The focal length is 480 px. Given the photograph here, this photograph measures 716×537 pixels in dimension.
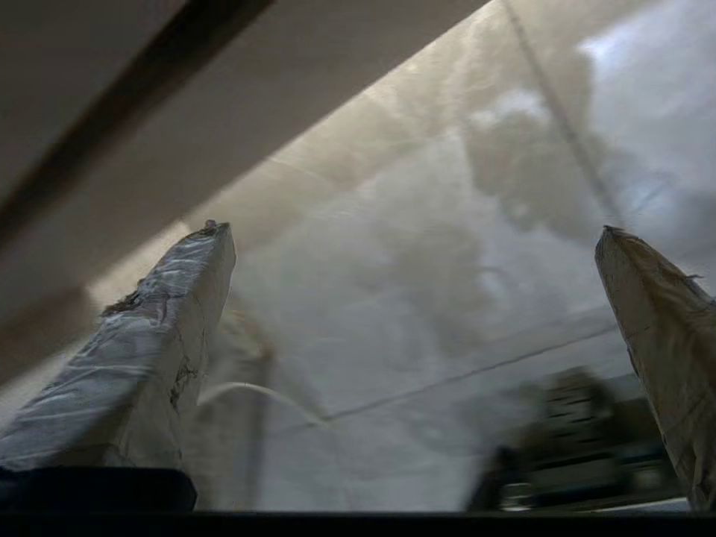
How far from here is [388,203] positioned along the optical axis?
0.580 metres

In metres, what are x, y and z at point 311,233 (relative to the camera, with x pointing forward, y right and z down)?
(0.636, -0.060, -0.046)

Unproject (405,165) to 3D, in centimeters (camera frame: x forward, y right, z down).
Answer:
(55.3, 5.5, -11.8)

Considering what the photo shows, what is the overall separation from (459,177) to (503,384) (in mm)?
276

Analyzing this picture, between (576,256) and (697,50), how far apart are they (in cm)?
22.0

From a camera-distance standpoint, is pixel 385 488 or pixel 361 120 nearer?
pixel 361 120

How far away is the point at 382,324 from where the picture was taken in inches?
25.59

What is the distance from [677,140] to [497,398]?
366 mm

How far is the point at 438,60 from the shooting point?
495 mm

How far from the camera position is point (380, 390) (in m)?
0.693

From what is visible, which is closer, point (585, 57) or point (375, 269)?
point (585, 57)

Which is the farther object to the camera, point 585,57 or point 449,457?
point 449,457

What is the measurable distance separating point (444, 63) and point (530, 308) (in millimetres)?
293

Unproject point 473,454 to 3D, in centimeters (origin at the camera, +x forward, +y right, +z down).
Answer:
(67.6, 16.4, 26.5)

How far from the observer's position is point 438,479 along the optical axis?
0.718m

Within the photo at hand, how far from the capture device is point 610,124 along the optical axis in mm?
462

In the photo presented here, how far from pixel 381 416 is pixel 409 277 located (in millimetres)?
235

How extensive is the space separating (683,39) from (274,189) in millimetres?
465

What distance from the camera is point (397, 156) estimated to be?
1.814ft

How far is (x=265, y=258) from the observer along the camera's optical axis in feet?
2.233

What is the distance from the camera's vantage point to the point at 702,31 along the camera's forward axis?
0.410 m
